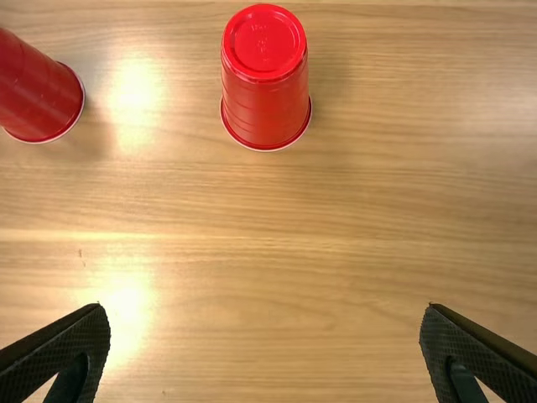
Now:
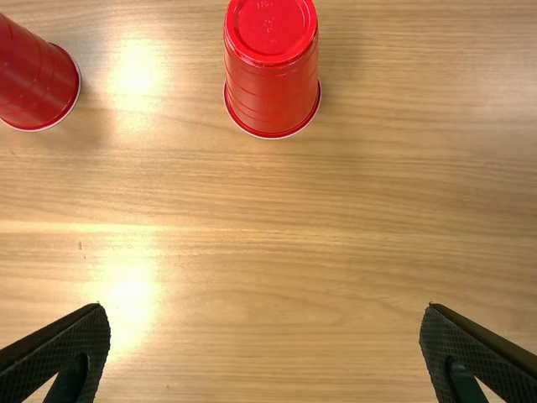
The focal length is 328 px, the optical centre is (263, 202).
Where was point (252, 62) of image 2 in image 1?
[247, 78]
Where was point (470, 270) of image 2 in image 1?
[455, 275]
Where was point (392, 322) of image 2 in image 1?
[382, 326]
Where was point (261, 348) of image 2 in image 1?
[256, 353]
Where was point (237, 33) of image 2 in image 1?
[233, 52]
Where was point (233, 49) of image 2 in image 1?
[230, 66]
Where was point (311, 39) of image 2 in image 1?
[301, 58]
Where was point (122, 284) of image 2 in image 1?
[121, 290]
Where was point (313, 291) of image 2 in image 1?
[306, 296]
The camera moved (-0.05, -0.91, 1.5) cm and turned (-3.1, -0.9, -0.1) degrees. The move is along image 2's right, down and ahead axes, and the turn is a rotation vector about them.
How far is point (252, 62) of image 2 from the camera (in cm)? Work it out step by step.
Same point in image 1: (247, 78)
Lens distortion: small
Without the rotation = (247, 78) rotated by (3.1, 0.9, 0.1) degrees = (252, 57)
Parallax in y = 57 − 62 = -5 px, too small to triangulate
Estimated depth ≈ 21.8 cm
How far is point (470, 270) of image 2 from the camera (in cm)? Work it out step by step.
Same point in image 1: (455, 275)
Lens distortion: small
Without the rotation = (455, 275) rotated by (3.1, 0.9, 0.1) degrees = (460, 258)
Parallax in y = 258 − 270 = -12 px
Pixels from centre = 258 − 202 = 56 px
Depth = (focal length × move down − pixels from centre × move ahead) ÷ parallax = (328 × (-0.91) − 56 × 1.5) ÷ (-12) = (-298.48 − 84) ÷ (-12) = -382.48 ÷ (-12) = 31.9 cm
